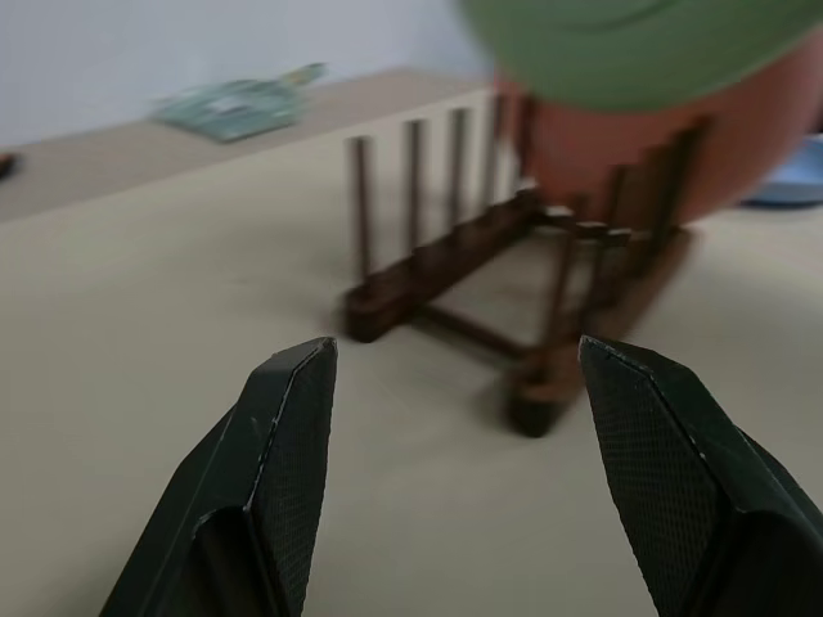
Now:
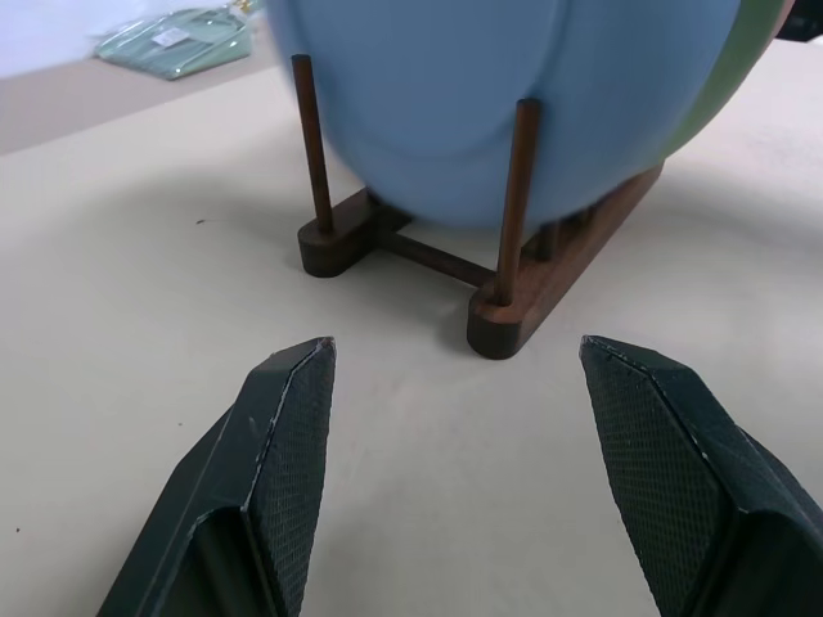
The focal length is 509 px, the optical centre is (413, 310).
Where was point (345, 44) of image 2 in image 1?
moved
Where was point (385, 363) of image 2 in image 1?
[422, 433]
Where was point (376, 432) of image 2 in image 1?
[413, 504]
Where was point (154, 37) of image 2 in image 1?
[211, 104]
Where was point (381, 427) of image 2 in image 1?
[418, 499]
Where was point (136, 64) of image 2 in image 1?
[193, 127]
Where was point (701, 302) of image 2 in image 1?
[736, 390]
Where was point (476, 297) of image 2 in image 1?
[515, 372]
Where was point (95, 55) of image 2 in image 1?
[156, 118]
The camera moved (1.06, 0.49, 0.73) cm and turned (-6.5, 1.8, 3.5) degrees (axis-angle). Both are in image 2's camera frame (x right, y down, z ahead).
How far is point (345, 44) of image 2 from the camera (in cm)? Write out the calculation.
Match in image 1: it moved, so can't triangulate
Depth by eye ≈ 17.7 cm
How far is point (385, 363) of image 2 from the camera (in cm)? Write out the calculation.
Match in image 1: (422, 433)
Lens distortion: small
Without the rotation = (422, 433) rotated by (6.5, -1.8, -3.5) degrees = (412, 373)
Parallax in x = 412 − 385 = 27 px
Pixels from centre = 412 − 413 = -1 px
Depth = (focal length × move right − pixels from centre × move ahead) / parallax = (509 × 1.06 − (-1) × 0.73) / 27 = (539.54 − (-0.73)) / 27 = 540.27 / 27 = 20.0 cm
